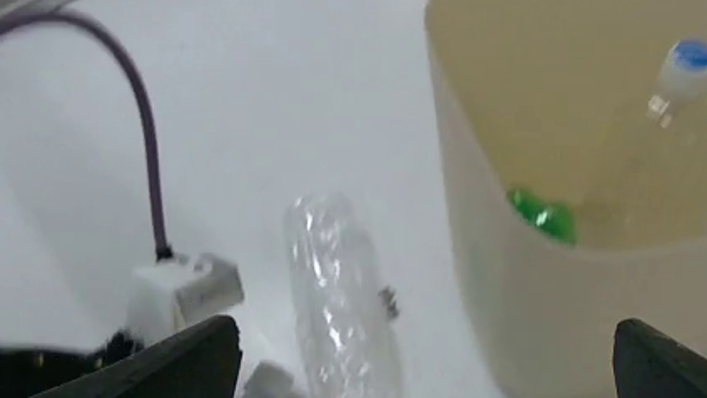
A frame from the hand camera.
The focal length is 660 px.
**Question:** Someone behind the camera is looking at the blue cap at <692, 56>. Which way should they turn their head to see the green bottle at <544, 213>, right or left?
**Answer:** left

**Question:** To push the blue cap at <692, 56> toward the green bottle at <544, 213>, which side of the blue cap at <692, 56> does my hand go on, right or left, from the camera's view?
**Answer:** right

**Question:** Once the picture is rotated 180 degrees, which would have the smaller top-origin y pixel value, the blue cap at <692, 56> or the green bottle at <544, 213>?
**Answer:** the green bottle

